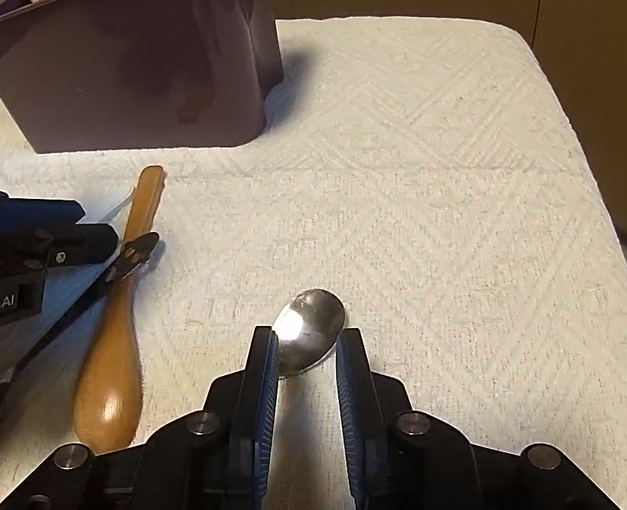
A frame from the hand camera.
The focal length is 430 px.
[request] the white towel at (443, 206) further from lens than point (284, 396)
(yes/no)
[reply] yes
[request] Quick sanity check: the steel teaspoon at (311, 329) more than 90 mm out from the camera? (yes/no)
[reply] yes
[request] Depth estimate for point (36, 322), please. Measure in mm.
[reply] 170 mm
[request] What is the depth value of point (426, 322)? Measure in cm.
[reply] 15.6 cm
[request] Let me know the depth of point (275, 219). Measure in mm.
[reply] 193 mm
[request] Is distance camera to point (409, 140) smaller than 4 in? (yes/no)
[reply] no
